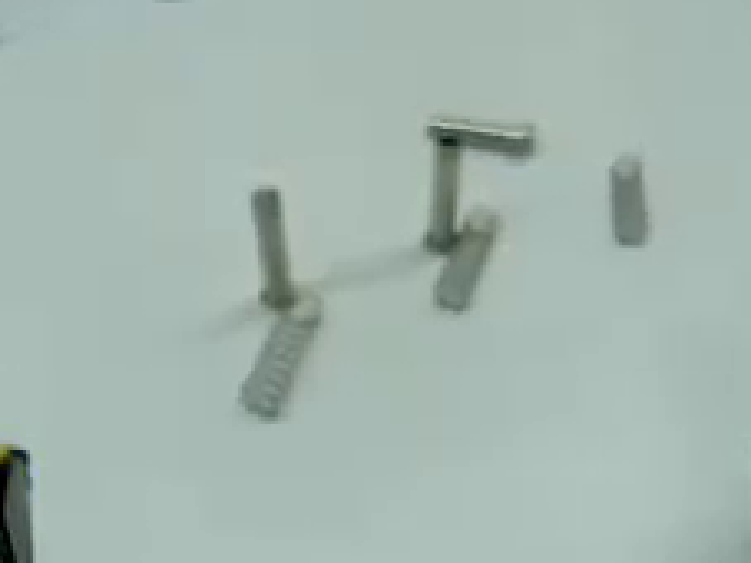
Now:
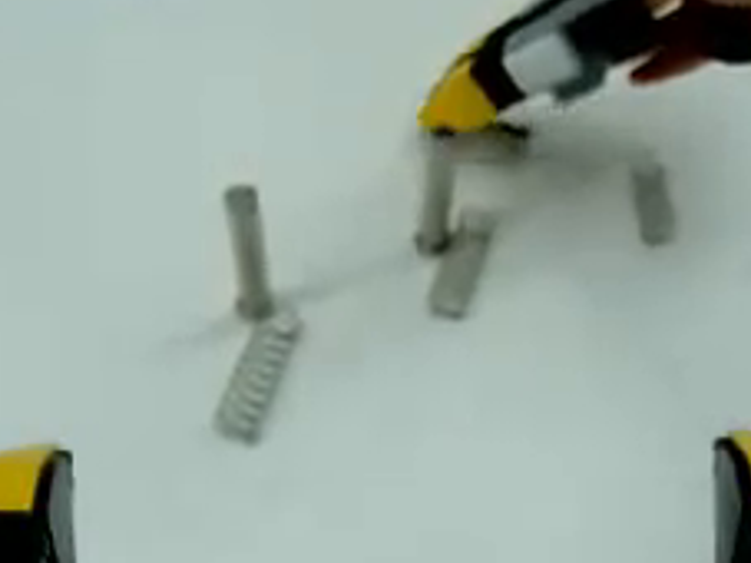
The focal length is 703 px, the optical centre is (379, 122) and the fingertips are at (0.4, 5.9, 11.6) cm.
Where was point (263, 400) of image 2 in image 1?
[284, 383]
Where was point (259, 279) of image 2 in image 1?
[282, 273]
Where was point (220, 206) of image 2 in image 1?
[246, 208]
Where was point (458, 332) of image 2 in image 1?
[466, 321]
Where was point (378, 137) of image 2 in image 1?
[391, 139]
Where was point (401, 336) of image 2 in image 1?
[415, 324]
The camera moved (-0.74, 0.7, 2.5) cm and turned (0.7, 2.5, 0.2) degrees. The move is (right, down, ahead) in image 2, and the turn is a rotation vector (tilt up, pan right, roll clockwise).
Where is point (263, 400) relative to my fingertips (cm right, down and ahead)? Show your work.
Same point in image 1: (284, 383)
Lens distortion: too large to triangulate
Estimated depth ≈ 22.6 cm
Right of the camera ≈ -4.0 cm
Down from the camera ≈ 9.6 cm
Offset = (right, down, depth) - fingertips = (-4.0, 9.6, 22.6) - (0.4, 5.9, 11.6) = (-4.4, 3.7, 11.0) cm
If I closed now, would that point be between the fingertips? no
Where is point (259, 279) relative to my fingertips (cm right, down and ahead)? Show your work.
Same point in image 1: (282, 273)
Lens distortion: small
With the camera's turn undone = (282, 273) rotated by (-0.7, -2.5, -0.2) degrees = (251, 283)
Disparity in x = 251 - 259 = -8 px, too small to triangulate
Estimated depth ≈ 25.3 cm
Right of the camera ≈ -4.4 cm
Down from the camera ≈ 5.8 cm
Offset = (right, down, depth) - fingertips = (-4.4, 5.8, 25.3) - (0.4, 5.9, 11.6) = (-4.8, -0.1, 13.7) cm
If I closed now, would that point be between the fingertips? no
